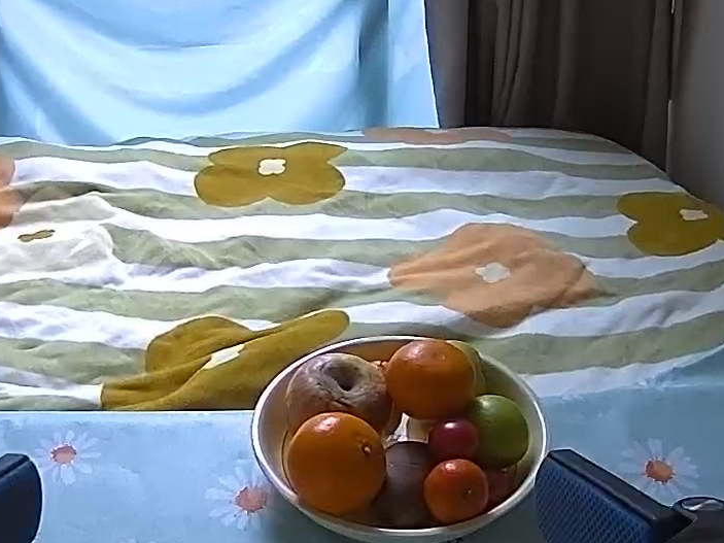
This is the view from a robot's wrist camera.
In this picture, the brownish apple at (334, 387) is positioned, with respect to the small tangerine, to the left.
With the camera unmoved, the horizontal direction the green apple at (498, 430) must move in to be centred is left.
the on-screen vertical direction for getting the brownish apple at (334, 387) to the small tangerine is down
